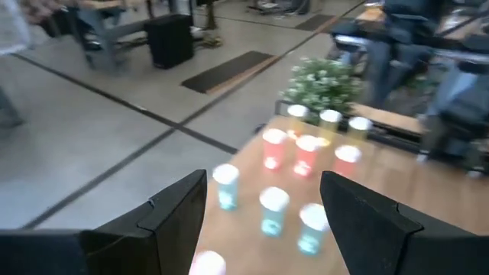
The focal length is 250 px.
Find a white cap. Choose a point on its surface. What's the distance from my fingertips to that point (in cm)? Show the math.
Where the fingertips would meet: at (269, 182), depth ≈ 11.0 cm
White cap: at (313, 213), depth ≈ 25.3 cm
Ahead = object depth - fingertip depth = 25.3 - 11.0 = 14.3 cm
Right of the fingertips ≈ 5.9 cm
Down from the fingertips ≈ 5.7 cm
Straight-line distance = sqrt(ahead^2 + right^2 + down^2) = sqrt(14.3^2 + 5.9^2 + 5.7^2) = 16.5 cm
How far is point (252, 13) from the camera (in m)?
5.511
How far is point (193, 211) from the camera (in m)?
0.084
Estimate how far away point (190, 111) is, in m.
2.399
